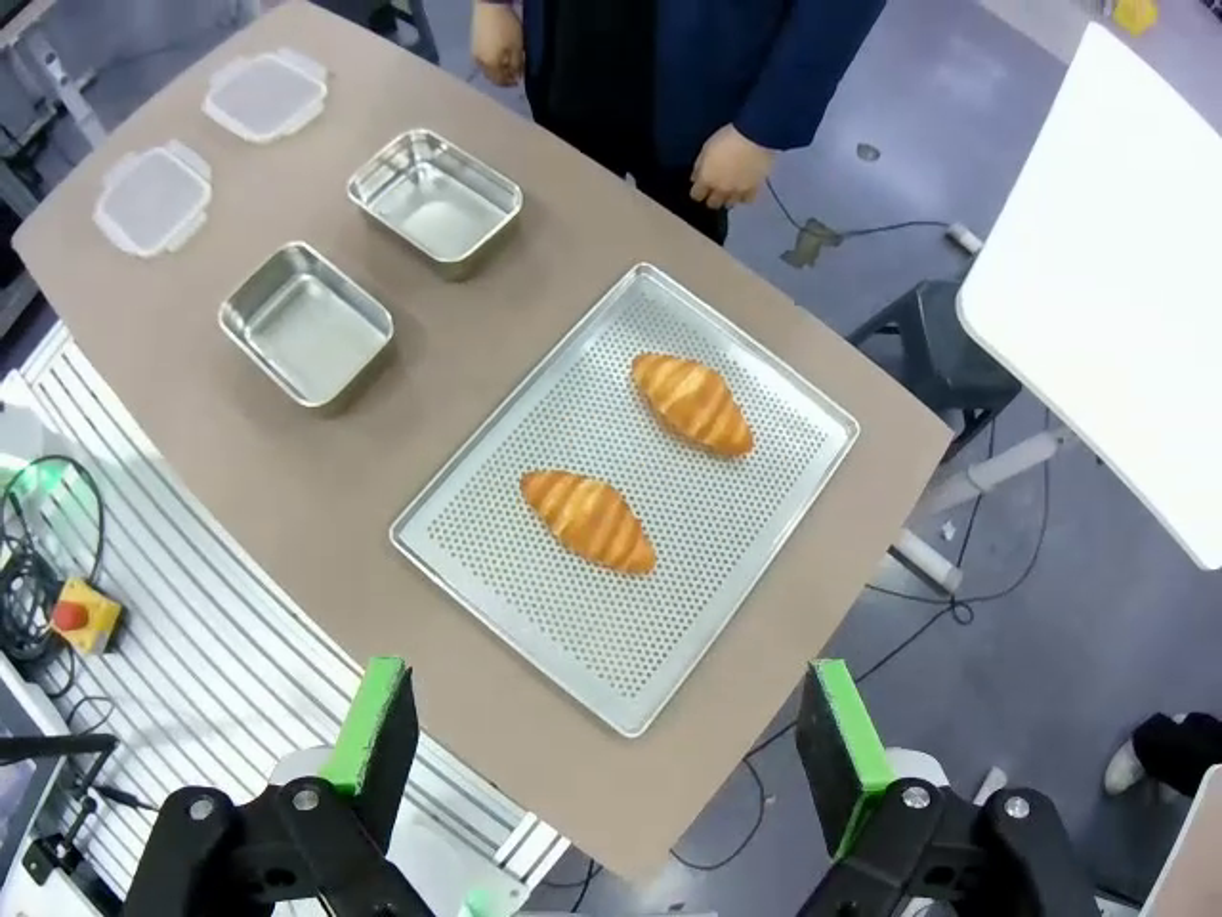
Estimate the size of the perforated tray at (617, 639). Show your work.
Real span ≈ 40.4 cm
Opposite edges: (507, 641), (749, 338)
Span in pixels = √((749 − 507)² + (641 − 338)²) = 388 px
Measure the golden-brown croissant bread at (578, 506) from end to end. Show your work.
Real span ≈ 13.6 cm
Opposite edges: (542, 470), (644, 572)
Span in pixels = √((644 − 542)² + (572 − 470)²) = 144 px
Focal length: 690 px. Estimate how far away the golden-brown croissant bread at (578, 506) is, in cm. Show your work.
Distance from the camera = focal length × real span ÷ span in pixels = 690 × 13.6 ÷ 144 = 65.2 cm
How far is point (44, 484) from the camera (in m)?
0.744
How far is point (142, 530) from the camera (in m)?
0.757
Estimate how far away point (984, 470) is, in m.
1.147
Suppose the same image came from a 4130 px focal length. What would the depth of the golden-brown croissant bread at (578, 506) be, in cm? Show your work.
Distance from the camera = focal length × real span ÷ span in pixels = 4130 × 13.6 ÷ 144 = 390.1 cm
